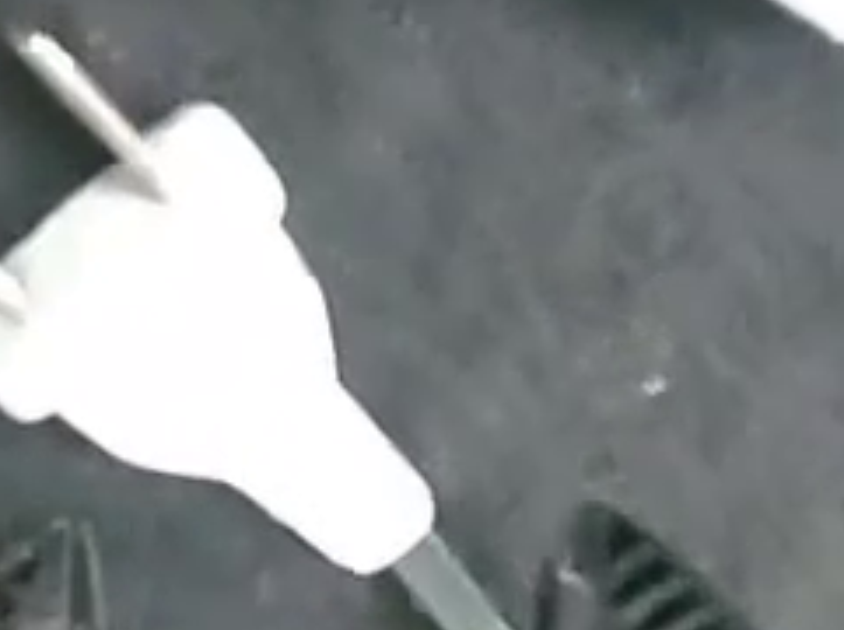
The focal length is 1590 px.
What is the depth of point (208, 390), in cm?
11.6
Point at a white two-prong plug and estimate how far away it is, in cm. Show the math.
Location: (152, 320)
Opposite edges: (3, 409), (296, 251)
Size in the image = sqrt((296 - 3)**2 + (409 - 251)**2) = 333 px
Physical size ~ 2.4 cm
Depth = focal length * physical size / size in the image = 1590 * 2.4 / 333 = 11.5 cm
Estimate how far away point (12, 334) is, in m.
0.112
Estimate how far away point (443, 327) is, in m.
0.129
